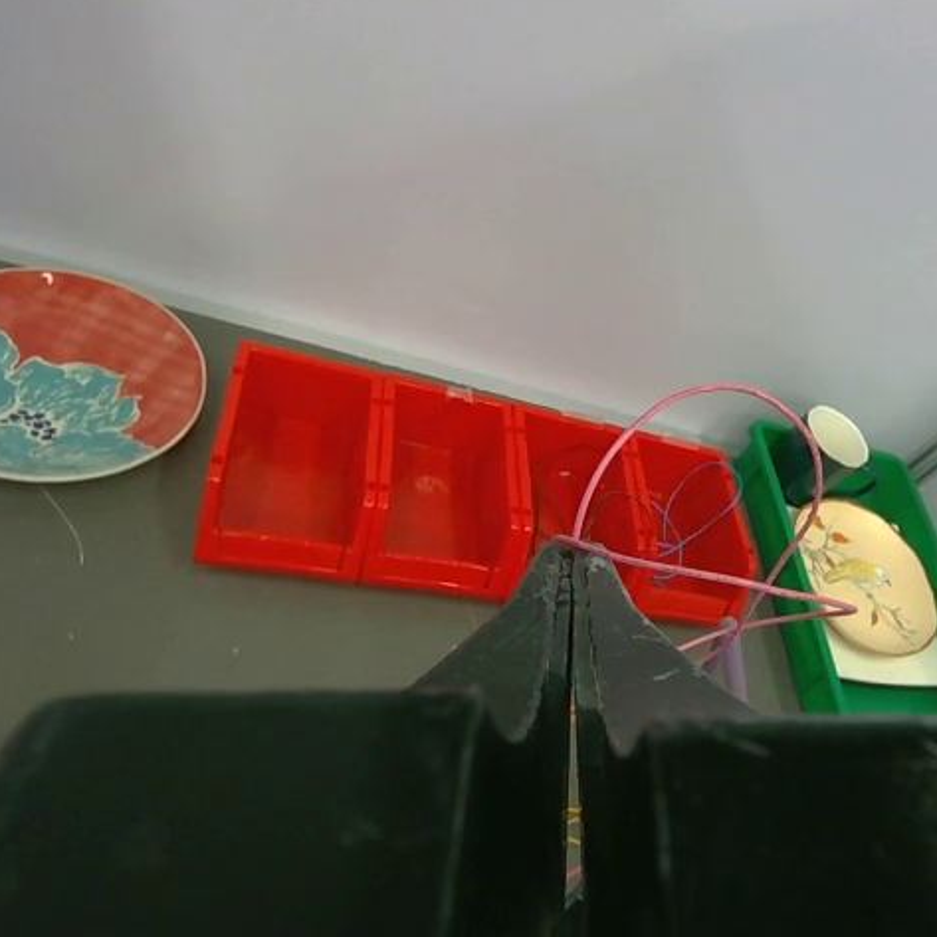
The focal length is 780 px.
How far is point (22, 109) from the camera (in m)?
0.60
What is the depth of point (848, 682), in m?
0.79
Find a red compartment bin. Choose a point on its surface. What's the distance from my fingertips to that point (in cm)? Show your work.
Where the fingertips would meet: pixel (573, 562), depth ≈ 14.9 cm
Red compartment bin: pixel (288, 502), depth ≈ 64.9 cm
Forward = object depth - fingertip depth = 64.9 - 14.9 = 50.0 cm
Right of the fingertips ≈ -23.7 cm
Down from the fingertips ≈ 1.4 cm
Straight-line distance = √(forward² + right² + down²) = √(50.0² + (-23.7)² + 1.4²) = 55.4 cm
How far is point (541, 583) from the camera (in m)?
0.12
